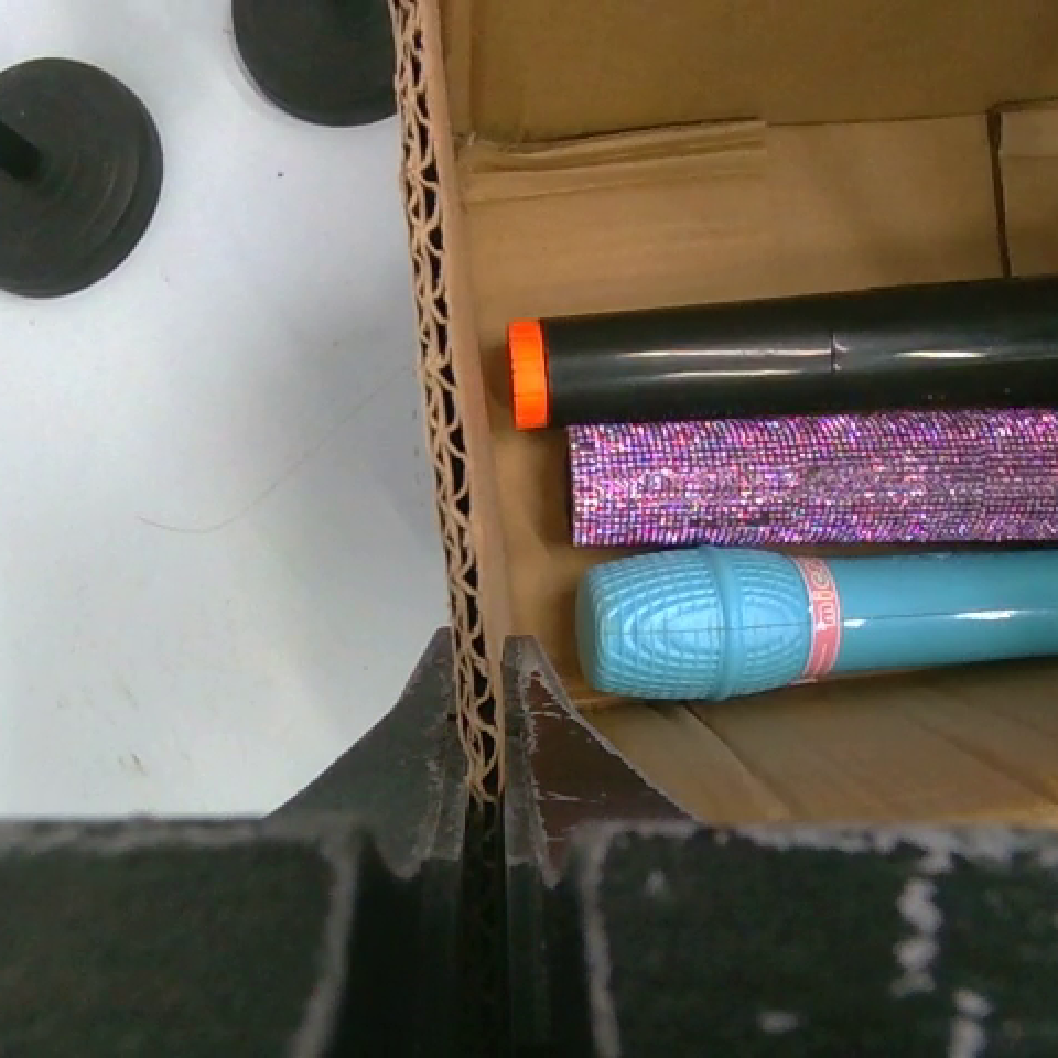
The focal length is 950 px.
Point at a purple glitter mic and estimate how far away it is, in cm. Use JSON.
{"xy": [1012, 472], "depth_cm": 27.6}
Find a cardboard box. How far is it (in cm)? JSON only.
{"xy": [706, 148], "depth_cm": 30.4}
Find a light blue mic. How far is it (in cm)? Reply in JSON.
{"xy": [706, 622], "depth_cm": 26.4}
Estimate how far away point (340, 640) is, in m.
0.393
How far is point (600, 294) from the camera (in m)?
0.303
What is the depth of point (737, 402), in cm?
28.1
